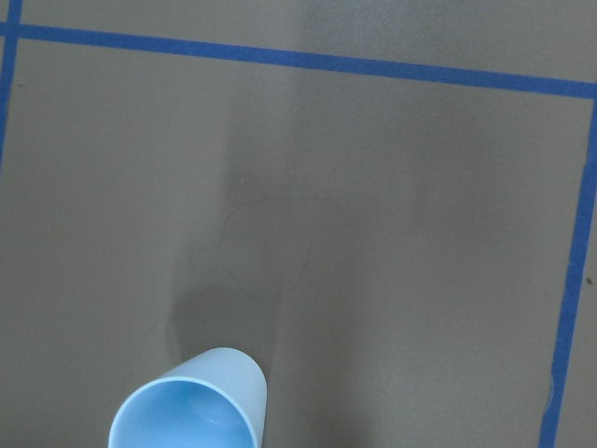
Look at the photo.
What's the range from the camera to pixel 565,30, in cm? Approximately 26.7cm
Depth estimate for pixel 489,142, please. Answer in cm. Approximately 27.4cm
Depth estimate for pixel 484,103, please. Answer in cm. Approximately 27.3cm
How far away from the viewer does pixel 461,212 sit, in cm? Approximately 27.7cm
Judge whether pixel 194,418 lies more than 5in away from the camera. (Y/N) Y
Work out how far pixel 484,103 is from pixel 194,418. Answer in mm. Approximately 277mm
